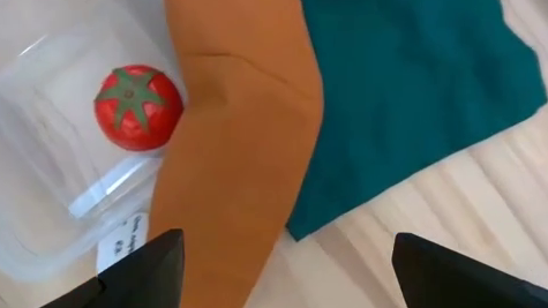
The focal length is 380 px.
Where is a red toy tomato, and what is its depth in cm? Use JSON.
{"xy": [136, 105], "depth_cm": 22.4}
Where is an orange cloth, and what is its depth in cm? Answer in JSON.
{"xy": [233, 147], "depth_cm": 19.4}
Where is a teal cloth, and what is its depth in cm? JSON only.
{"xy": [417, 77], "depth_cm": 28.1}
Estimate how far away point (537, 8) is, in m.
0.293
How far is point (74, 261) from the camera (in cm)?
26.9
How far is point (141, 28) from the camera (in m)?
0.278
